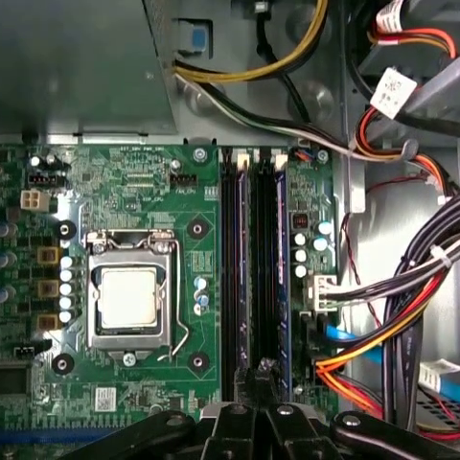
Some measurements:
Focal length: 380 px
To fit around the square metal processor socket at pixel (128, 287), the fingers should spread 31 millimeters.
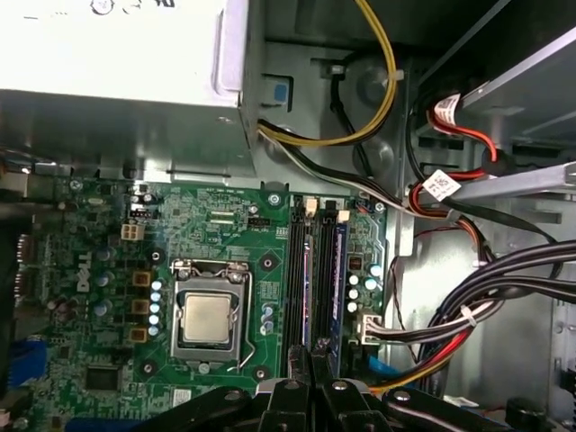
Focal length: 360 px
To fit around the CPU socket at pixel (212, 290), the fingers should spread 49 millimeters.
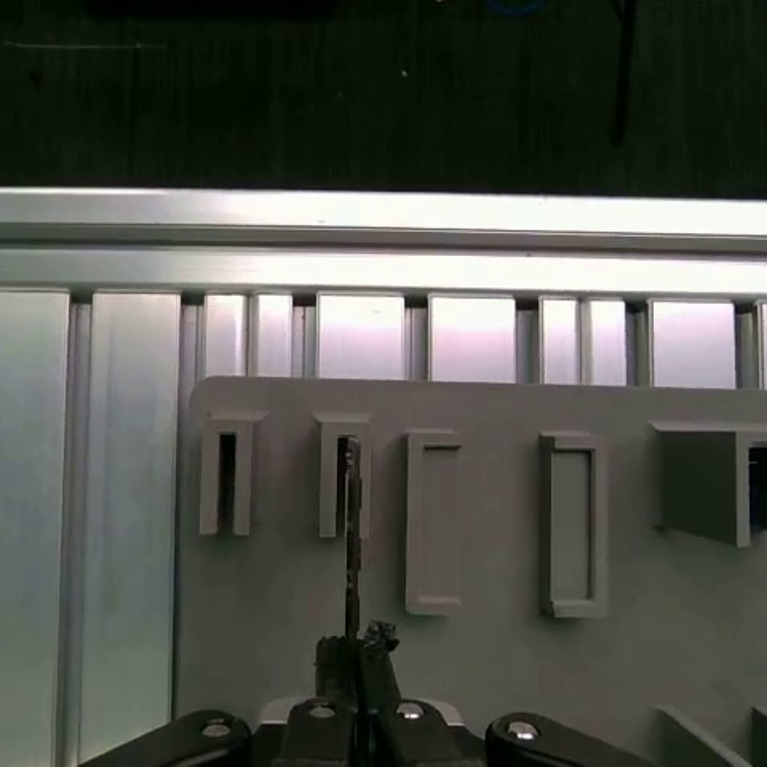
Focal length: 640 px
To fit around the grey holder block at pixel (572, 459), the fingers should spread 20 millimeters.
